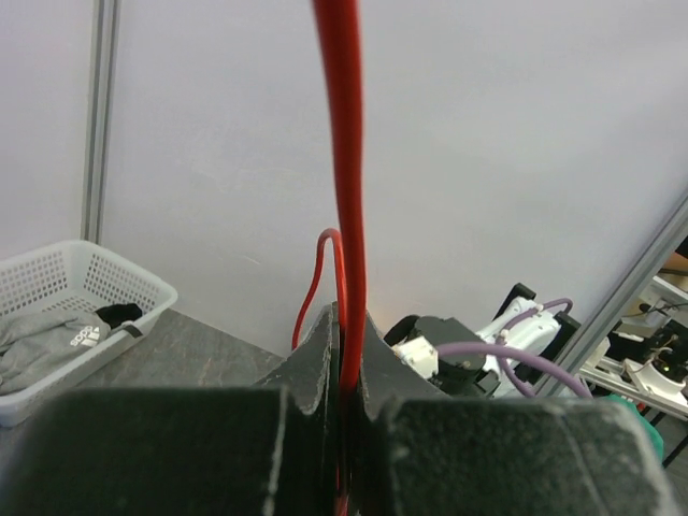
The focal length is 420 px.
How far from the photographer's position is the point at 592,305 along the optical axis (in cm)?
76.6

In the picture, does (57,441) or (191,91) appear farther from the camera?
(191,91)

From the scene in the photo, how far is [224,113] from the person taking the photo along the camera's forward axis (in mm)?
770

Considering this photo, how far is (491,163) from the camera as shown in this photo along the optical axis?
70.6 centimetres

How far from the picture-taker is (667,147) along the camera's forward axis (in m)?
0.643

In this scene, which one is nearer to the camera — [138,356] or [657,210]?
[657,210]

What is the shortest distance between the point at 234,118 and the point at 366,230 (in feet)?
1.042

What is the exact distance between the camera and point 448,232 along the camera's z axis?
2.518 feet

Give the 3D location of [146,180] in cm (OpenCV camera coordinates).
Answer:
(-41.6, -16.2, 85.6)

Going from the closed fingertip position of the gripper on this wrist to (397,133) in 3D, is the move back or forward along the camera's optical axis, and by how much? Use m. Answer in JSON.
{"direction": "forward", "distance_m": 0.570}

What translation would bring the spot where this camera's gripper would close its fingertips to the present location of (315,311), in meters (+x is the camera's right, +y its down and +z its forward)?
(-0.072, 0.092, 0.751)

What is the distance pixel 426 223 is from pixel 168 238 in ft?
1.790

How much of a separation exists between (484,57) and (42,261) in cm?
85.4

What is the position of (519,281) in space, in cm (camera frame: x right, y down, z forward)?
(31.4, 4.0, 77.6)

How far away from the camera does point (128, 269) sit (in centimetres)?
82.1

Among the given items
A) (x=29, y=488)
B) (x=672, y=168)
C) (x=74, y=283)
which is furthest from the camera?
(x=74, y=283)

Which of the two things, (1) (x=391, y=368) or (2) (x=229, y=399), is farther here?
(1) (x=391, y=368)

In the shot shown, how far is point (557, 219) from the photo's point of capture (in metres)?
0.719

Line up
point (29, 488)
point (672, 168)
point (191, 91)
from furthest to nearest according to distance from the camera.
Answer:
point (191, 91) > point (672, 168) > point (29, 488)

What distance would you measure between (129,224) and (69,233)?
0.116m

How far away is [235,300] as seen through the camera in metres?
0.924

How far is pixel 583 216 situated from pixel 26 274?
987 mm

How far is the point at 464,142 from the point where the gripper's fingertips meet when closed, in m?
0.623

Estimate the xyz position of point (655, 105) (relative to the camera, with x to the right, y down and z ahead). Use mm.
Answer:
(459, -231, 625)

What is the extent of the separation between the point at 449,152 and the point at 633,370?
1075mm

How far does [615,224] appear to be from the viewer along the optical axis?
0.702 m

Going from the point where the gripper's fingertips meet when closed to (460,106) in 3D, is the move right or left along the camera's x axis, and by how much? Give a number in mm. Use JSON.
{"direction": "right", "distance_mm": 182}
